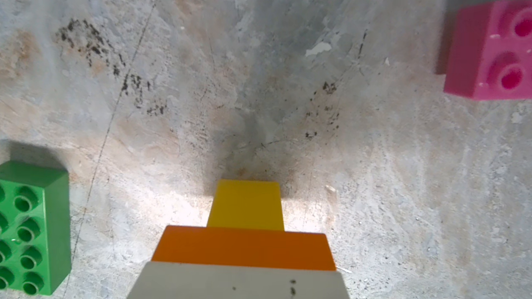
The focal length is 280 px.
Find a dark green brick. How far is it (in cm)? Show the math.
Position in the image: (23, 194)
Opposite edges: (22, 163), (27, 292)
Size in pixels = √((27 - 22)² + (292 - 163)²) = 129 px
True size ≈ 6.5 cm
Depth = focal length × true size / size in pixels = 280 × 6.5 / 129 = 14.1 cm
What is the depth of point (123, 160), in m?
0.149
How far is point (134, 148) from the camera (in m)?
0.146
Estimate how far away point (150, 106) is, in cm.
13.9
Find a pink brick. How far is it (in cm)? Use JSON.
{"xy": [516, 38], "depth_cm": 9.7}
